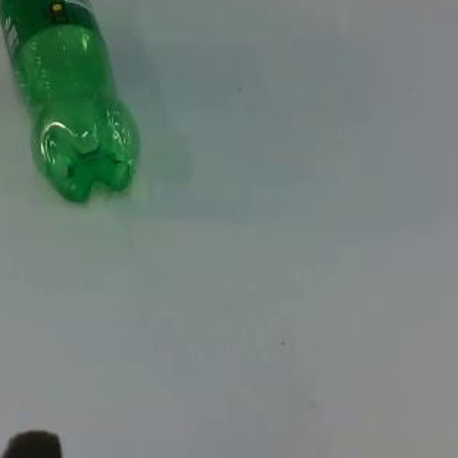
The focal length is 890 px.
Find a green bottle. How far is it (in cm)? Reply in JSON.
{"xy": [84, 134], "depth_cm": 48.7}
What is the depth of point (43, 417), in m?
0.430
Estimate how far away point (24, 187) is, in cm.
53.0
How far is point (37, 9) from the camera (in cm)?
54.8
